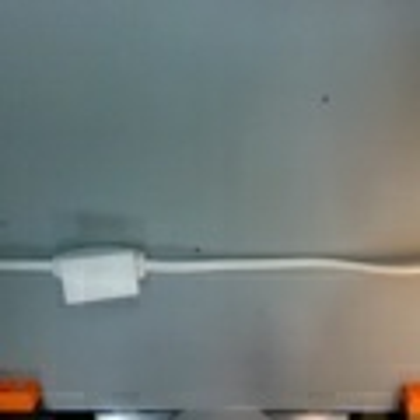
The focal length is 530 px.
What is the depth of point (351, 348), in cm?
37.5
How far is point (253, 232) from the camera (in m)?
0.343
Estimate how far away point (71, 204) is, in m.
0.337
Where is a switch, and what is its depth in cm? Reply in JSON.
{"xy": [96, 274], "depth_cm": 32.8}
